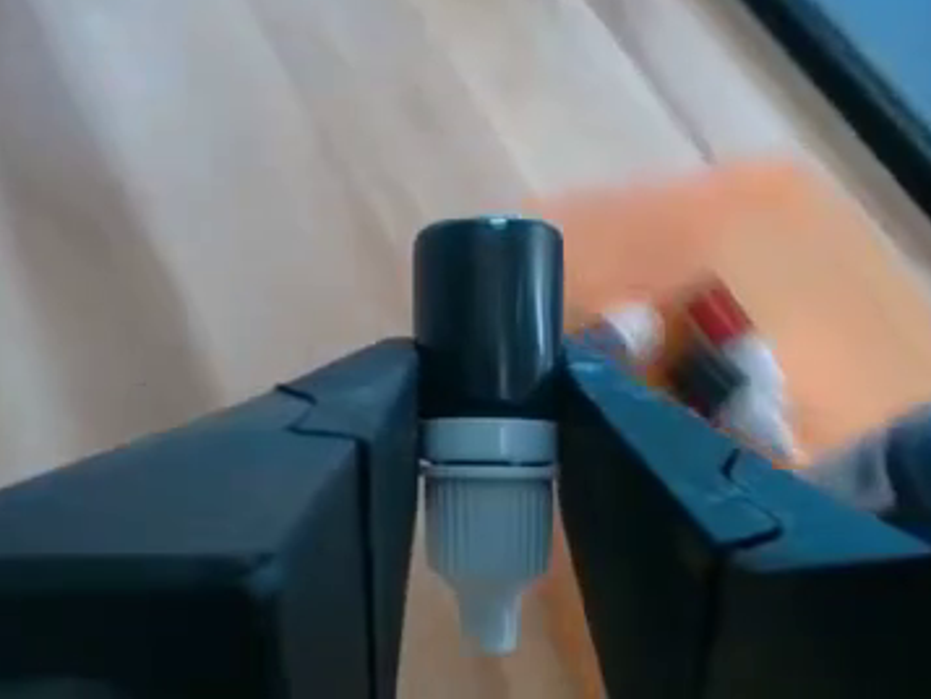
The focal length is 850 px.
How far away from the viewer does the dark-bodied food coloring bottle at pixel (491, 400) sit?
~0.097 m

